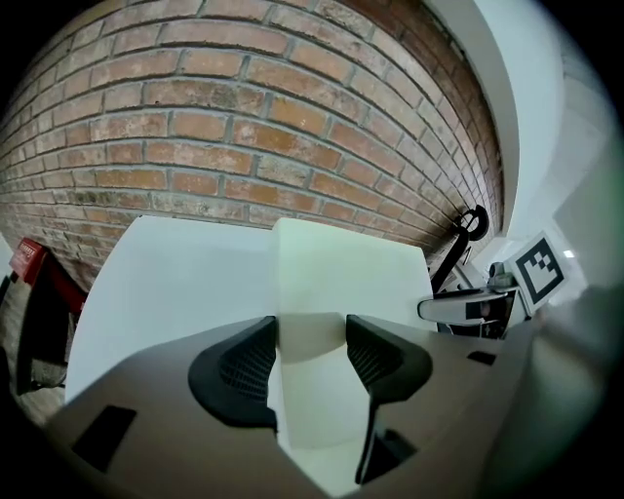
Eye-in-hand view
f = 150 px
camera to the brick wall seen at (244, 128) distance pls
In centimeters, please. Roughly 21.6 cm.
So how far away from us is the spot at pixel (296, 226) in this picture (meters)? Roughly 0.104 m.
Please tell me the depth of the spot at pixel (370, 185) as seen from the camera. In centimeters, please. Roughly 36.9 cm.
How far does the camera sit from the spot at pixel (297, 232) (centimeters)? Roughly 10.4 cm.
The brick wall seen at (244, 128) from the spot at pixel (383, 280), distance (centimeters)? Roughly 32.6 cm.
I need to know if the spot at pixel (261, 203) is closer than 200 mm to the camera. No.
